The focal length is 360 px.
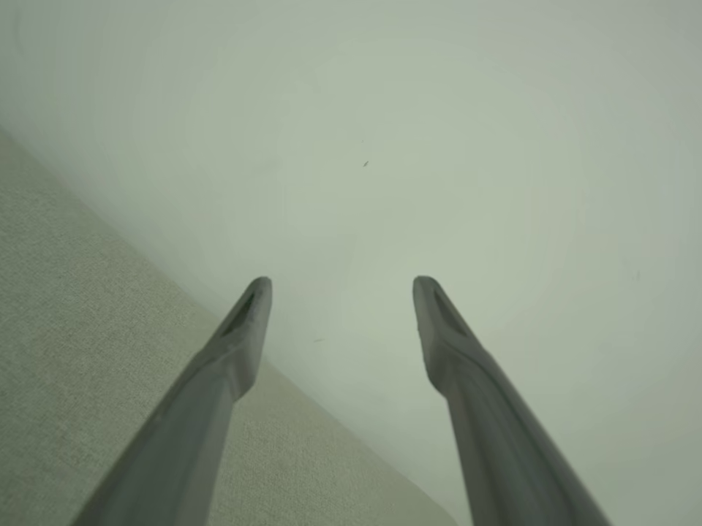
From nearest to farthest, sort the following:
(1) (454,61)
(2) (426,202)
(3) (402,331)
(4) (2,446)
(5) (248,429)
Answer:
1. (4) (2,446)
2. (5) (248,429)
3. (1) (454,61)
4. (2) (426,202)
5. (3) (402,331)

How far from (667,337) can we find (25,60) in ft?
3.518

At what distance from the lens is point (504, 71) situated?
0.450 meters

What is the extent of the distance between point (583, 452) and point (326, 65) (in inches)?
34.94

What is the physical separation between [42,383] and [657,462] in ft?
3.729

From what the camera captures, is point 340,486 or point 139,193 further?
point 139,193

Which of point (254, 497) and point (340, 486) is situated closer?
point (254, 497)

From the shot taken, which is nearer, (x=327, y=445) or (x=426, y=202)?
(x=327, y=445)

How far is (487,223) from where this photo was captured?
531 mm

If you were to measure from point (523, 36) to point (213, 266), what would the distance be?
50.2 centimetres

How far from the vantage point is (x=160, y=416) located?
2.49 inches

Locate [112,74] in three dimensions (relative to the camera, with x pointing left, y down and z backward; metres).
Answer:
(0.278, -0.220, -0.392)

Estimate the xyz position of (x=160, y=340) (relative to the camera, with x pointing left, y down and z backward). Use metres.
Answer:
(0.160, 0.065, -0.294)

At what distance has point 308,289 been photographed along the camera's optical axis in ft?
1.751

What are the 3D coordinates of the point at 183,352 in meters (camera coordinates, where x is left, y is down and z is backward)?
(0.145, 0.078, -0.306)

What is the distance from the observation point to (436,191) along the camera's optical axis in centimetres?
50.1

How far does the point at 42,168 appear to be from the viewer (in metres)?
0.317

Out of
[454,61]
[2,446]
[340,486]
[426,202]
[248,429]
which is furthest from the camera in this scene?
[426,202]

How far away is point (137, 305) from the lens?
296 mm

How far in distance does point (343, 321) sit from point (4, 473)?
43.4cm

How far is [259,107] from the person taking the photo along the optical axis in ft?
1.407

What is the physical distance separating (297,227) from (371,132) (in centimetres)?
16.0

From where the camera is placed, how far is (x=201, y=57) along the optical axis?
399 millimetres
